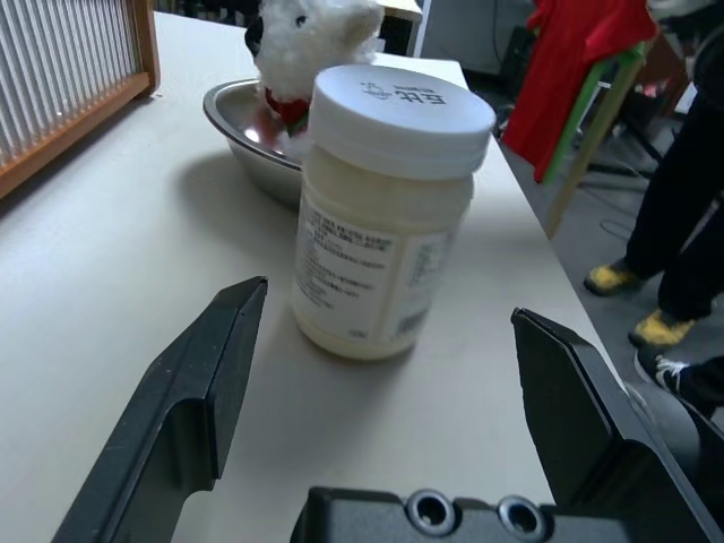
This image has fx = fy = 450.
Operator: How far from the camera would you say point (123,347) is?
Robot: Approximately 182 mm
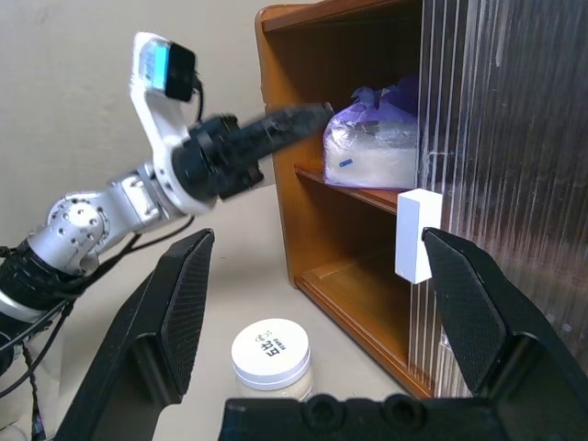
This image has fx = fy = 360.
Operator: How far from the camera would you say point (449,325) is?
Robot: Approximately 92 mm
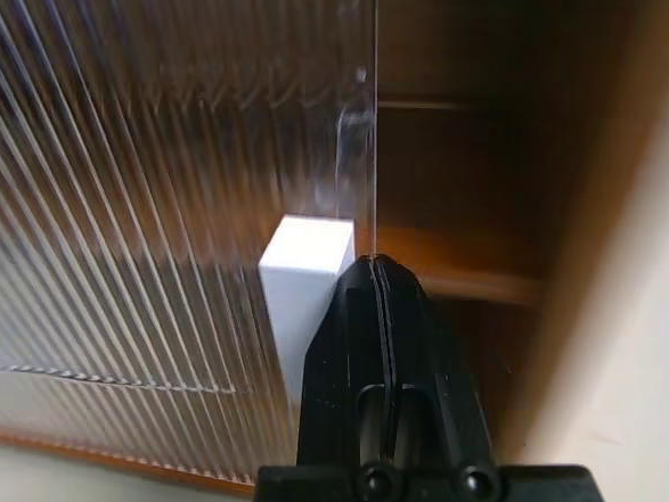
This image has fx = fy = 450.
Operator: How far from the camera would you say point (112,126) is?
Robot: Approximately 128 mm
